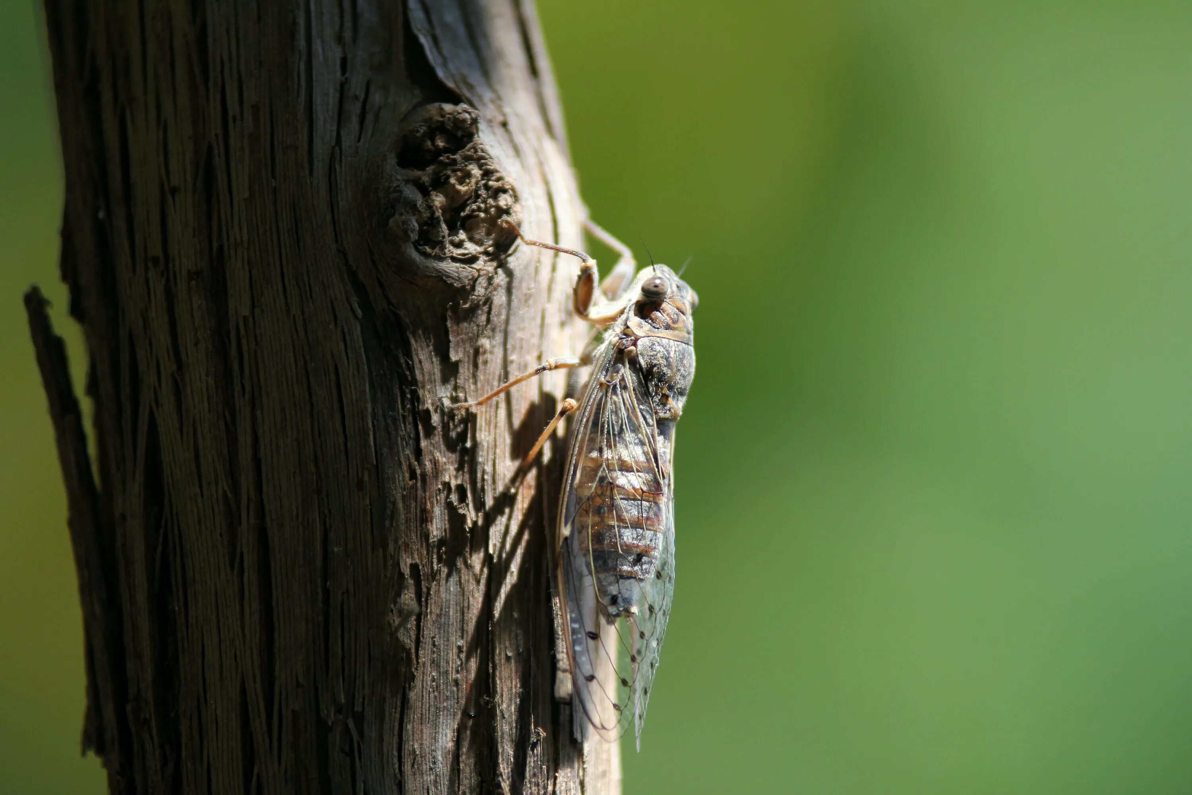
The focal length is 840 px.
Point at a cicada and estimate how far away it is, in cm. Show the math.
Location: (620, 484)
Opposite edges: (606, 738), (627, 248)
Span in pixels = √((627 - 606)² + (738 - 248)²) = 490 px
True span ≈ 4.2 cm
Depth = focal length · true span / span in pixels = 840 · 4.2 / 490 = 7.2 cm
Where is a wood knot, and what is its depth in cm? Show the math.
Location: (448, 187)
Opposite edges: (429, 104), (466, 264)
Span in pixels = √((466 - 429)² + (264 - 104)²) = 164 px
True span ≈ 1.1 cm
Depth = focal length · true span / span in pixels = 840 · 1.1 / 164 = 5.6 cm
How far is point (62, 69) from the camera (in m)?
0.057
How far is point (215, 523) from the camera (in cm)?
5.3
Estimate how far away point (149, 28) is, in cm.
5.5
